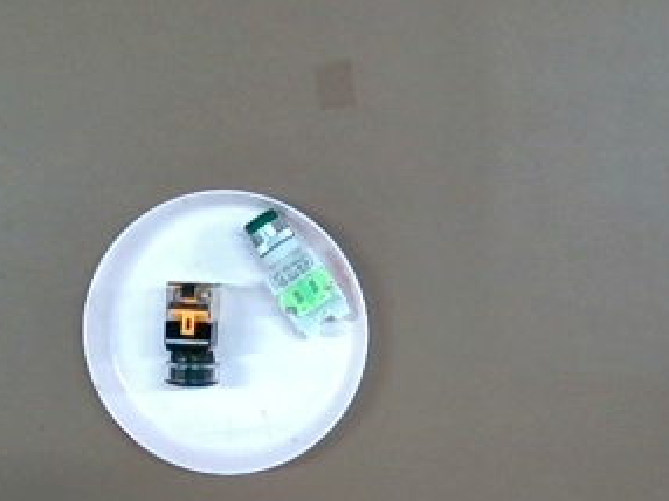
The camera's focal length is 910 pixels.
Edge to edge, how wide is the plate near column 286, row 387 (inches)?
~7 in.

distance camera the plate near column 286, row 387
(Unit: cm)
~61 cm.

